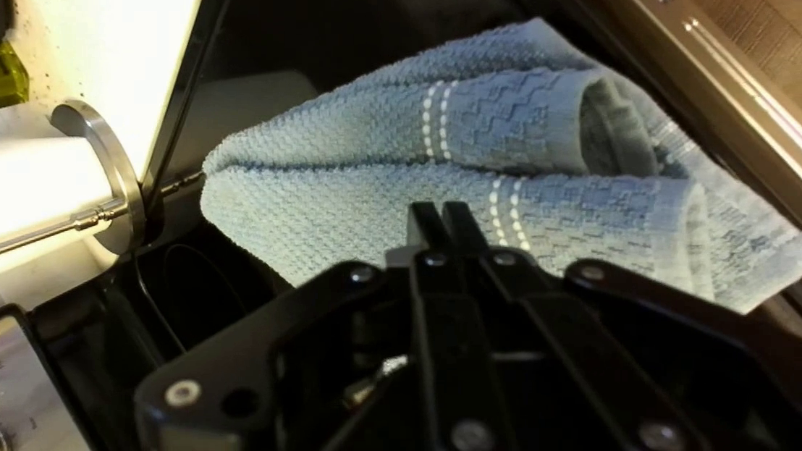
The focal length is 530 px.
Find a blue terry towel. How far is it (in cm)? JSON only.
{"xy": [495, 124], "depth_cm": 19.7}
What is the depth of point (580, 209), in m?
0.184
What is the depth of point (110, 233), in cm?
56.7
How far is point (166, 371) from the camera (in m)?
0.092
